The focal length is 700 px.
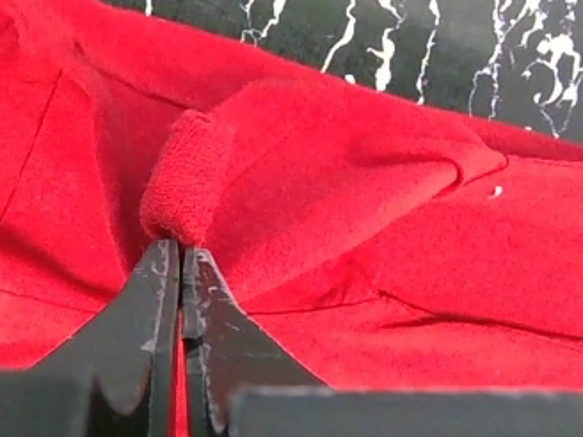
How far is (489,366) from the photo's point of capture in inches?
16.45

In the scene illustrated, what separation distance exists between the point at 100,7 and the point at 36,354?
0.542 ft

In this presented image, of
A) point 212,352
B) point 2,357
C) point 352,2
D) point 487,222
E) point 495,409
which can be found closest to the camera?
point 495,409

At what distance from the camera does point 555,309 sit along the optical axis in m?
0.438

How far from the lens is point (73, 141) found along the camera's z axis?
318 mm

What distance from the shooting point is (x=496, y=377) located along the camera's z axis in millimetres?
421

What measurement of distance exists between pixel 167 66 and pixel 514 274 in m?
0.235

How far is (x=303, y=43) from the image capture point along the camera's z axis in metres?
0.371

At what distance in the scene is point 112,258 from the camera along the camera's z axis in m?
0.327

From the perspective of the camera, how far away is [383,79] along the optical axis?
0.391 metres

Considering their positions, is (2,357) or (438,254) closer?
(2,357)

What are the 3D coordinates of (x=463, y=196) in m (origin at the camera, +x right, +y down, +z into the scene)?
(0.093, -0.013, 0.400)

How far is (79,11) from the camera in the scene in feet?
1.012

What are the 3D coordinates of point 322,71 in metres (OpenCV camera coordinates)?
(0.016, -0.079, 0.375)

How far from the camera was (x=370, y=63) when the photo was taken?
387 millimetres

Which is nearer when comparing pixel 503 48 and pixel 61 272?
pixel 61 272

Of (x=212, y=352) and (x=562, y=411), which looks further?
(x=212, y=352)

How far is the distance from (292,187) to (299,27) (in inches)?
3.51

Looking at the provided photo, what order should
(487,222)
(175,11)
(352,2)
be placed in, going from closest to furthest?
(175,11), (352,2), (487,222)

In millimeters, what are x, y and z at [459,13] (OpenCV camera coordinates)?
(95, -118, 406)

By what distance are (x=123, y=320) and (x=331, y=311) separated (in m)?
0.288

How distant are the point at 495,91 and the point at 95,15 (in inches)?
9.32

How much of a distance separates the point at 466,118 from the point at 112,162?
0.203 metres
